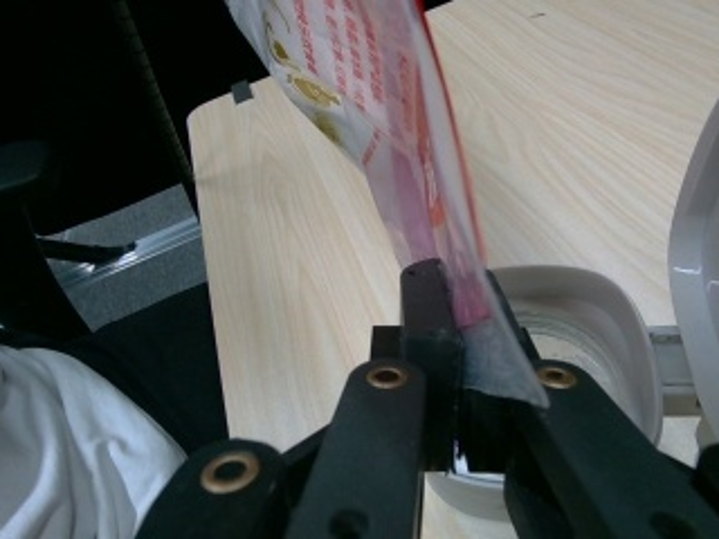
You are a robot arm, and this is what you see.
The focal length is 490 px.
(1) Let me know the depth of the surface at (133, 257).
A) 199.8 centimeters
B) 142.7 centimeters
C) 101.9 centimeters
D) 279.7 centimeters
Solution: B
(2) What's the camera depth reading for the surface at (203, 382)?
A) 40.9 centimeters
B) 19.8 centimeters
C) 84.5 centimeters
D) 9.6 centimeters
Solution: A
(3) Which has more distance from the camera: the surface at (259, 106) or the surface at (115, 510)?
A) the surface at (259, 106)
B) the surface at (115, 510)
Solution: A
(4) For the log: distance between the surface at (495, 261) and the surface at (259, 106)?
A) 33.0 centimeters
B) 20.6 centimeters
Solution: A
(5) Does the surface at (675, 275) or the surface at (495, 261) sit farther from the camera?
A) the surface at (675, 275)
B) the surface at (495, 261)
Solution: B
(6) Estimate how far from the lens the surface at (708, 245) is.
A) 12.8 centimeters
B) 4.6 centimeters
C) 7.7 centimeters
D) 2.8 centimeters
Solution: A
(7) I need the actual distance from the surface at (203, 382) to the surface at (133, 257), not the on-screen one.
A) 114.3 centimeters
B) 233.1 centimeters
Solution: A
